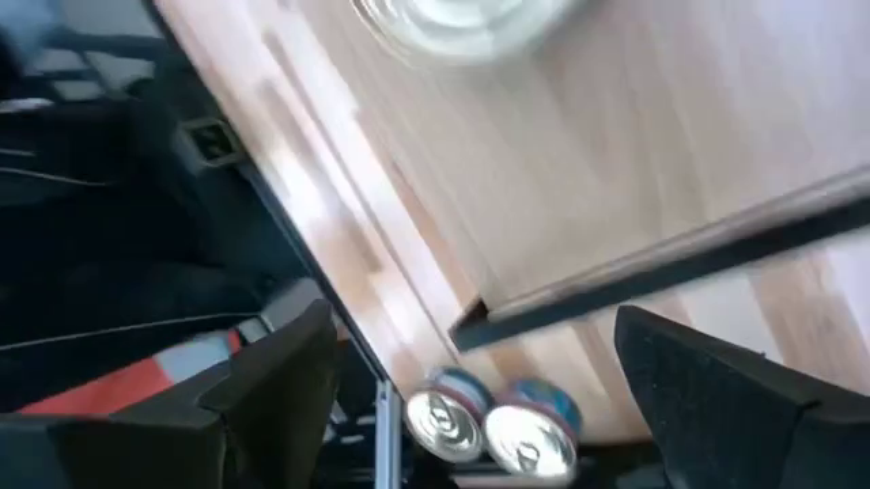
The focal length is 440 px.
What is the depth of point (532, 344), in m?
0.387
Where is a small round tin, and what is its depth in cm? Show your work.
Position in the image: (449, 406)
Edges: (421, 387), (484, 443)
Size in the image = sqrt((484 - 421)^2 + (443 - 387)^2) = 84 px
Actual size: about 7.7 cm
Distance from the camera = focal length * actual size / size in the image = 440 * 7.7 / 84 = 40.3 cm
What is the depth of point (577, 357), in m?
0.371
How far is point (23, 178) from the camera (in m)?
0.677
